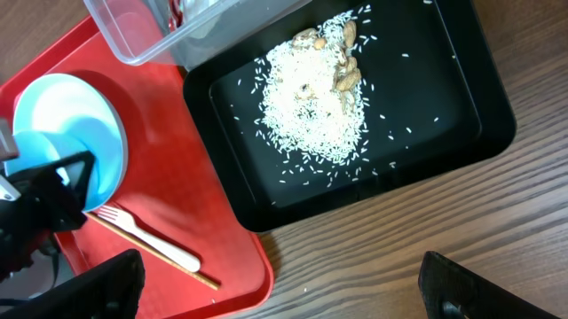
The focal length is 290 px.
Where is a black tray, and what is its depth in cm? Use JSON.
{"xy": [440, 83], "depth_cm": 27.4}
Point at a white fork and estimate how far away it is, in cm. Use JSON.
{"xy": [111, 213], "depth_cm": 39.5}
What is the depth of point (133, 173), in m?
0.38
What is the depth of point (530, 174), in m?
0.27
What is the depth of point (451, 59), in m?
0.27
